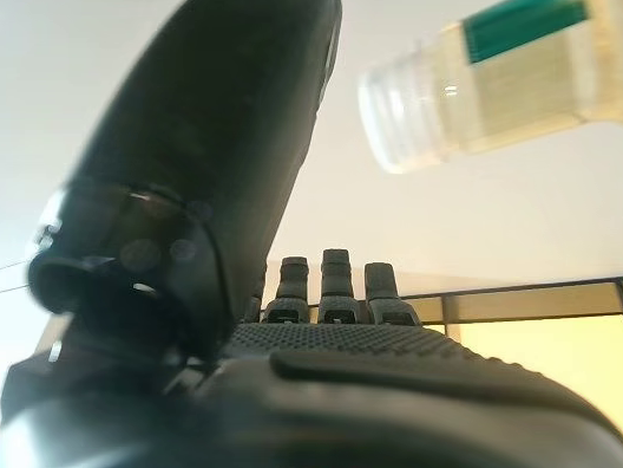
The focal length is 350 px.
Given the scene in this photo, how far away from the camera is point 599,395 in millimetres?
510

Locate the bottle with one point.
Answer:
[544, 62]

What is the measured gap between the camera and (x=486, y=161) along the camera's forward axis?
34.9 cm

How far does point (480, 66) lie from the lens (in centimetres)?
11.7

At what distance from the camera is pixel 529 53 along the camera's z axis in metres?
0.11

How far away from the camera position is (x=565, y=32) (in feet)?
0.35
